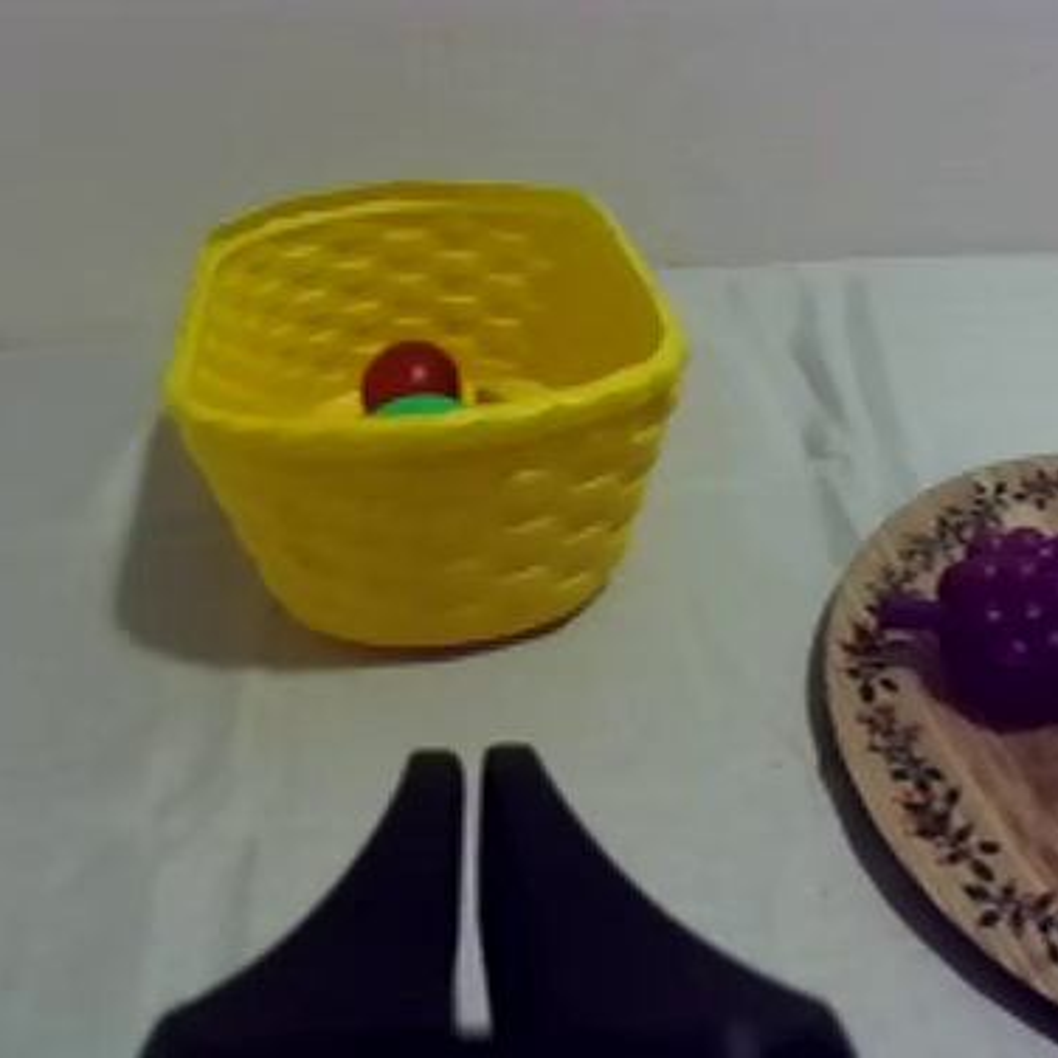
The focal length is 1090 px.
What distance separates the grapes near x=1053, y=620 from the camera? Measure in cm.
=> Approx. 34.1 centimetres.
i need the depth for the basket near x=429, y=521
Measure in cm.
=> Approx. 37.9 centimetres.
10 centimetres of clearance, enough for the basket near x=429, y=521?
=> No.
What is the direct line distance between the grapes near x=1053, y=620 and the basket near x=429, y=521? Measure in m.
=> Approx. 0.226 metres.
